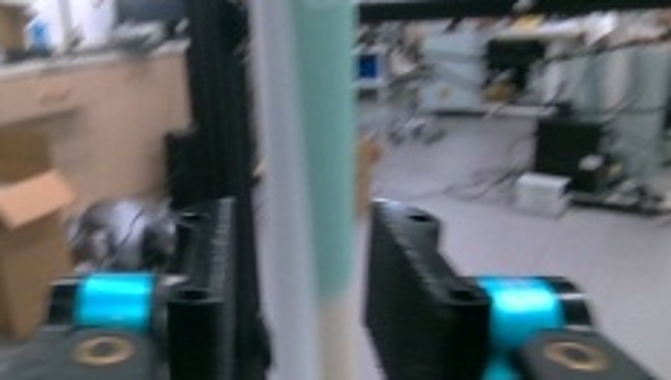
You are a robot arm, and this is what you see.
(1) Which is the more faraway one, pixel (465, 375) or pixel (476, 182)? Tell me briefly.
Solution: Pixel (476, 182), by depth.
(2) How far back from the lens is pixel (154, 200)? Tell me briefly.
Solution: 3.10 m, roughly.
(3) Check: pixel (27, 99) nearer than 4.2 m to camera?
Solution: Yes
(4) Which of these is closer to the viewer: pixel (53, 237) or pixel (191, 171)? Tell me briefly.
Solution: Closer: pixel (53, 237)
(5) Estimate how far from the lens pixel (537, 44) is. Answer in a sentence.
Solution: That's 5.24 m.
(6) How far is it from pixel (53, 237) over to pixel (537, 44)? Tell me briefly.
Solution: ~4.29 m
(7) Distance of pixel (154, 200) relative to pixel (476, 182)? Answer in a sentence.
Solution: It's about 1.73 m.
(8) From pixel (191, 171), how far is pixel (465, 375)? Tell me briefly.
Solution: Straight line: 2.97 m.
